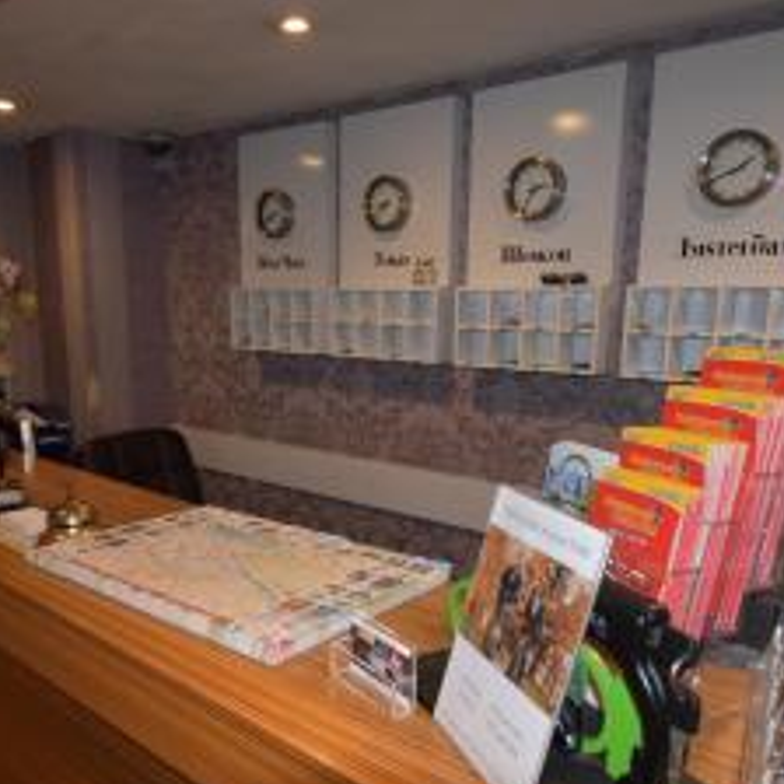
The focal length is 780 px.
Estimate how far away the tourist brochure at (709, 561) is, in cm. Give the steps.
Opposite edges: (685, 425), (685, 628)
Real size: about 19.5 cm
Apparent size = 628 - 425 = 203 px
Depth = focal length * real size / apparent size = 780 * 19.5 / 203 = 74.9 cm
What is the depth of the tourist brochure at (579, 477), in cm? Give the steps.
Opposite edges: (548, 447), (616, 465)
Real size: about 8.3 cm
Apparent size = sqrt((616 - 548)^2 + (465 - 447)^2) = 70 px
Depth = focal length * real size / apparent size = 780 * 8.3 / 70 = 92.5 cm
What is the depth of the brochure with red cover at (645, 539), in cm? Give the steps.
Opposite edges: (683, 484), (684, 629)
Real size: about 13.5 cm
Apparent size = sqrt((684 - 683)^2 + (629 - 484)^2) = 145 px
Depth = focal length * real size / apparent size = 780 * 13.5 / 145 = 72.6 cm
